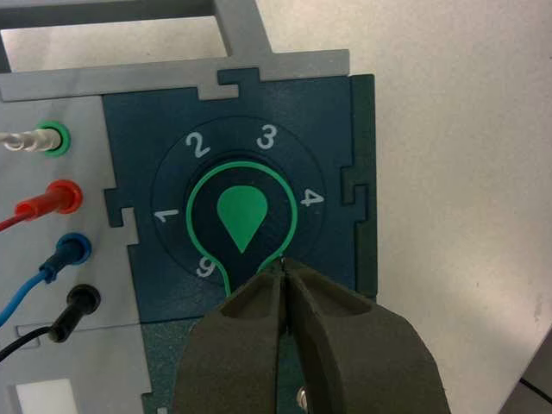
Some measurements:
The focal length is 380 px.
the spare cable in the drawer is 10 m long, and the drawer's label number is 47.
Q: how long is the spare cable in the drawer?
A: 10 m long
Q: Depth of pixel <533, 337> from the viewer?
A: 31 centimeters
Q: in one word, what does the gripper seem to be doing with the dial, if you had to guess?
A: turning
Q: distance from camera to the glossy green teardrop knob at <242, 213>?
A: 15 centimeters
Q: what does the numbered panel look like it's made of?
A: it looks like it's made of plastic.
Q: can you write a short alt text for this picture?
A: a dark two-fingered gripper reaches over a panel with a numbered dial and some coloured plugs.
